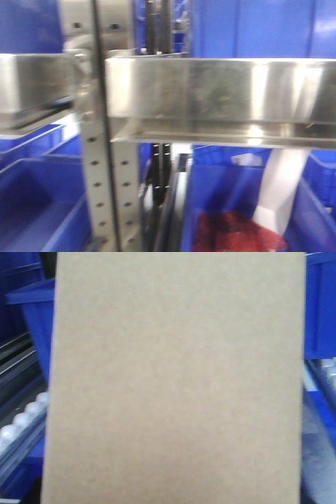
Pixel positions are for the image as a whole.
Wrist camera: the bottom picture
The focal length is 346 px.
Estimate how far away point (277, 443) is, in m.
0.079
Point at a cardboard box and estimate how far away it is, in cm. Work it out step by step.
Position in the image: (173, 423)
Edge pixels: (48, 413), (301, 419)
Apparent size = √((301 - 48)² + (419 - 413)²) = 253 px
Actual size ≈ 5.8 cm
Distance = focal length · actual size / apparent size = 346 · 5.8 / 253 = 7.9 cm
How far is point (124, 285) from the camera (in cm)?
8.0
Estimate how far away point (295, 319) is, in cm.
7.8
